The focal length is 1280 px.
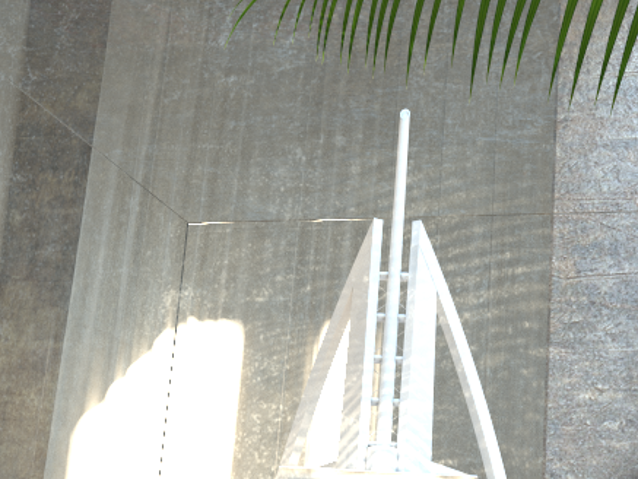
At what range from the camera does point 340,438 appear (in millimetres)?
36799

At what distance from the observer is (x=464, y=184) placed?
64.7 m

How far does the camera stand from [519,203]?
63169 mm

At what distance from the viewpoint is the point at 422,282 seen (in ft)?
121

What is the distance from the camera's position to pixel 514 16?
56cm

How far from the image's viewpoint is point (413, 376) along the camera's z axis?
37.2 meters

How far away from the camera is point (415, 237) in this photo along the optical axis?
37.4 m
